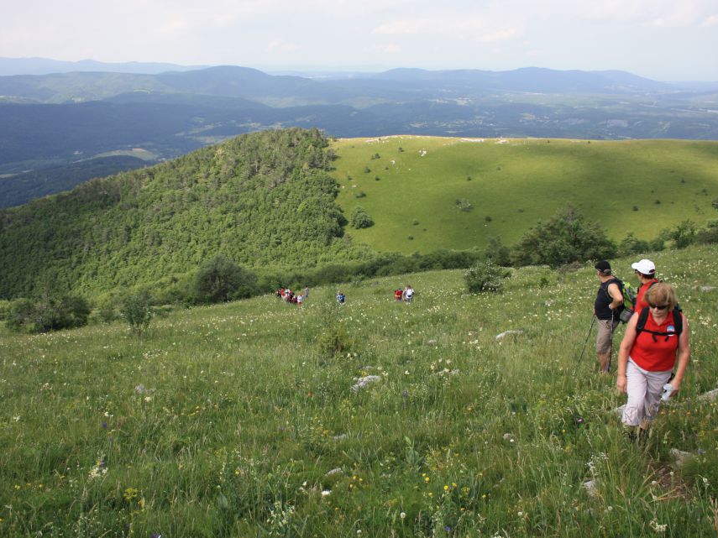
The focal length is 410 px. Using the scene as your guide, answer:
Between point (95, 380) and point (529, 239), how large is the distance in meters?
52.2

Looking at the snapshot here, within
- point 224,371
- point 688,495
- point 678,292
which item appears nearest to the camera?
point 688,495

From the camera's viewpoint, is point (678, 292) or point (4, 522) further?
point (678, 292)

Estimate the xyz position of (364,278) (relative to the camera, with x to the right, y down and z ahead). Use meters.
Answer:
(0.79, 1.20, 51.10)

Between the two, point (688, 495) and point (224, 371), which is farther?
point (224, 371)

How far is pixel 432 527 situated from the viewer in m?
3.23

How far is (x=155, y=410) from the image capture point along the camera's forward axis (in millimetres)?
6508

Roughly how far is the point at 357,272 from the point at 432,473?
7258 cm

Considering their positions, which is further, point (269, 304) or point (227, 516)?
point (269, 304)

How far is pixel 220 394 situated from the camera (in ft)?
23.3

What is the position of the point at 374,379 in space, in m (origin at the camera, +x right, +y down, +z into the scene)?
(0.28, 2.00, 7.36)

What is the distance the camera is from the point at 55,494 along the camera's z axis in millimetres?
4044

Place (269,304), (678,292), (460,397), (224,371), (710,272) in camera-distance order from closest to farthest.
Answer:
(460,397), (224,371), (678,292), (710,272), (269,304)

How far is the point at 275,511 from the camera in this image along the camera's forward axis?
3.47 m

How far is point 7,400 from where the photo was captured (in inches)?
312

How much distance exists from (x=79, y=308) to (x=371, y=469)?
5209 cm

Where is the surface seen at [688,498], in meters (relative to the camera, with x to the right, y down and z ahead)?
(2.77, 1.93, 3.33)

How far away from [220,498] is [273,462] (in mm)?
789

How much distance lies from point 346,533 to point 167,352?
32.5 ft

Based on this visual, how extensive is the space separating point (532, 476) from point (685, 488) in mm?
1248

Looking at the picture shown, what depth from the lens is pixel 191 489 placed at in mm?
4100

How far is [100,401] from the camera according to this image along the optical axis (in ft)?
23.5

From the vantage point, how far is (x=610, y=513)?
306 centimetres
